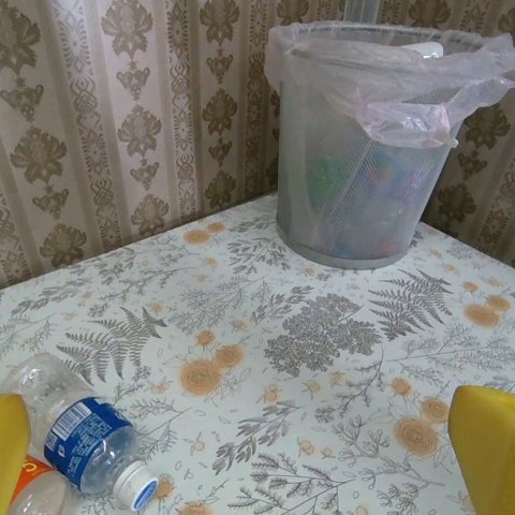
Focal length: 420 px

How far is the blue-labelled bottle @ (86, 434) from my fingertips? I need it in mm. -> ~282 mm
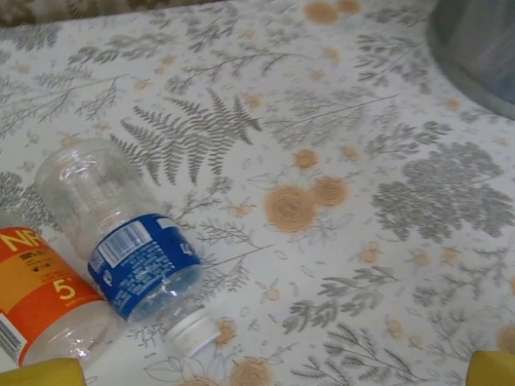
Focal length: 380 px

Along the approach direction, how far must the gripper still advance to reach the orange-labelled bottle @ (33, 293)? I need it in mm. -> ~108 mm
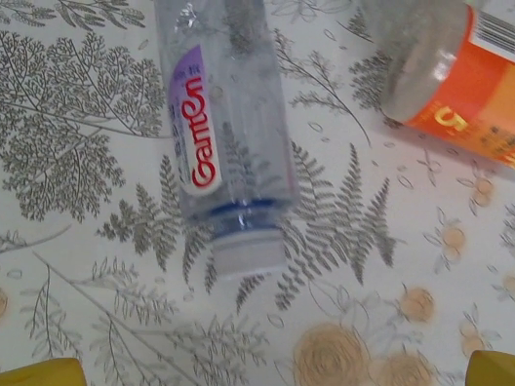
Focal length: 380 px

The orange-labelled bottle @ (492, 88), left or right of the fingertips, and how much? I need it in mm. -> right by 97 mm
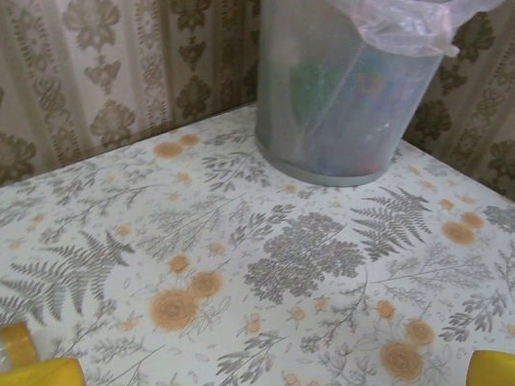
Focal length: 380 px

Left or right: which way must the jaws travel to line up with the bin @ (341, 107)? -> right
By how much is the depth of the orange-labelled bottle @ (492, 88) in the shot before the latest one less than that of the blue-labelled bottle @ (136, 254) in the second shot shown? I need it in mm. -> 66 mm
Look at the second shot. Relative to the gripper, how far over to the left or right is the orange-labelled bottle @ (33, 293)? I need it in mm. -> left by 134 mm
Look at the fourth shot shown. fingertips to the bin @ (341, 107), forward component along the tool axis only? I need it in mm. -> ~388 mm
